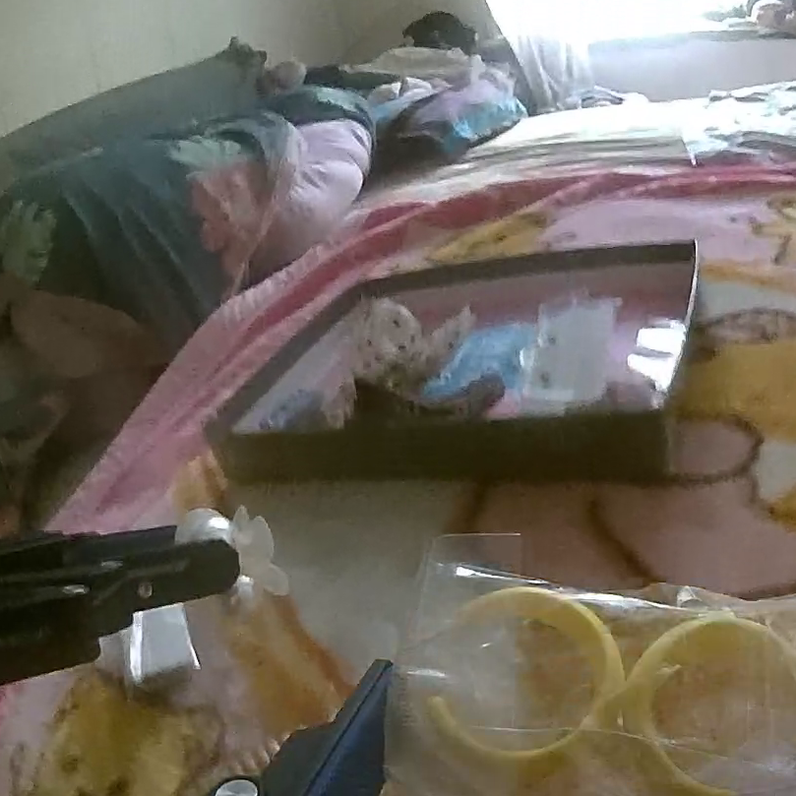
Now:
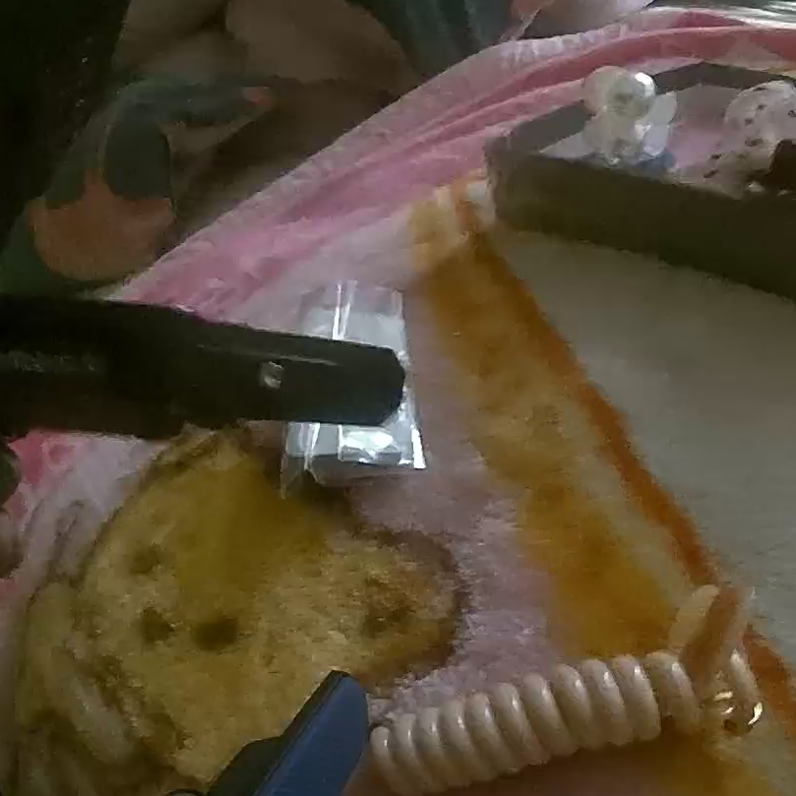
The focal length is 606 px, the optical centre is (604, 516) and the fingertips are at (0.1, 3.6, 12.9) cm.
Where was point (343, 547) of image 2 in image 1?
[168, 723]
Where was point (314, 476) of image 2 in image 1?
[144, 689]
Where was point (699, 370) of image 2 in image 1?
[336, 555]
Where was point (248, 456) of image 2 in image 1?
[110, 688]
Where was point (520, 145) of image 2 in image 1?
[225, 419]
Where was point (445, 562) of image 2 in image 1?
[215, 714]
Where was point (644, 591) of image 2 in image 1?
[307, 699]
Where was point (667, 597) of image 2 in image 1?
[318, 698]
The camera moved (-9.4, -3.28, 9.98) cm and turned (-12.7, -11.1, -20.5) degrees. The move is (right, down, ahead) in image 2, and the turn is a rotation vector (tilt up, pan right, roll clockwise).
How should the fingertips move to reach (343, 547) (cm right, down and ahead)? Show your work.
In image 1: (168, 723)
Lens distortion: too large to triangulate
Depth ≈ 15.2 cm
Right of the camera ≈ -7.0 cm
Down from the camera ≈ 0.8 cm
From the fingertips = (right, down, depth) - fingertips = (-7.0, 0.8, 15.2) - (0.1, 3.6, 12.9) = (-7.1, -2.8, 2.3) cm
Is that point where the fingertips would close? no
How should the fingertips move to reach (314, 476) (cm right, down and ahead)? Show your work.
In image 1: (144, 689)
Lens distortion: too large to triangulate
Depth ≈ 15.8 cm
Right of the camera ≈ -8.3 cm
Down from the camera ≈ -1.1 cm
From the fingertips = (right, down, depth) - fingertips = (-8.3, -1.1, 15.8) - (0.1, 3.6, 12.9) = (-8.4, -4.7, 2.9) cm
Is that point where the fingertips would close? no
